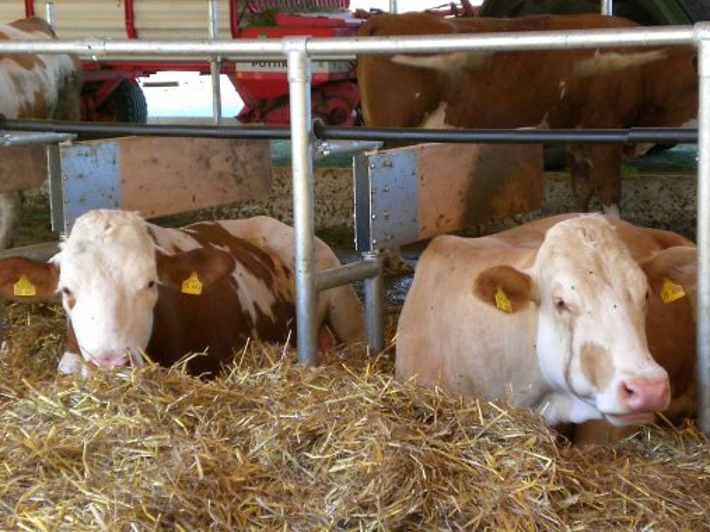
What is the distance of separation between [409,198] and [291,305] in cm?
118

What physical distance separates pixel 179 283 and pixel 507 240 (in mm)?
1137

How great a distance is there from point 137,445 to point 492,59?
536cm

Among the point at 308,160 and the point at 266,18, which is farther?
the point at 266,18

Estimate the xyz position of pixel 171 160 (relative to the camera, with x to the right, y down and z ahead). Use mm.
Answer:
(-672, -387, 5026)

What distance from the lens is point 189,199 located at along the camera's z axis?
5.18m

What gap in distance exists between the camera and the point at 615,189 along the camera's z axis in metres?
8.17

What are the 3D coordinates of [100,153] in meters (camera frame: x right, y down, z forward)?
(-0.86, -0.38, 4.64)

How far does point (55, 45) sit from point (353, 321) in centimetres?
176

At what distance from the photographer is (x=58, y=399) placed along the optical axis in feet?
11.1

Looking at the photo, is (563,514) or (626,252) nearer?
(563,514)

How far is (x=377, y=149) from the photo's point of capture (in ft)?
14.7

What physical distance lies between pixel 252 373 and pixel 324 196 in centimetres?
640

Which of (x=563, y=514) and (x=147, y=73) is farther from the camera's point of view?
(x=147, y=73)

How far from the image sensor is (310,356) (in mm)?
4099

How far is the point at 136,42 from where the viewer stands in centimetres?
429

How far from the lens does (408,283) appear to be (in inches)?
305

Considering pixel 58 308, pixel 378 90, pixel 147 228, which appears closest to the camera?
pixel 147 228

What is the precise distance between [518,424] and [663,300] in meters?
0.96

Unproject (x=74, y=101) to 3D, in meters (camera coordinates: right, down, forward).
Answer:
(-1.93, -1.13, 9.45)

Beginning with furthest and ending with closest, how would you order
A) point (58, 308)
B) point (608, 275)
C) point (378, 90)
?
point (378, 90) → point (58, 308) → point (608, 275)

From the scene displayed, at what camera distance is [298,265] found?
411 cm

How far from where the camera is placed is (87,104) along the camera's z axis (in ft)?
41.3
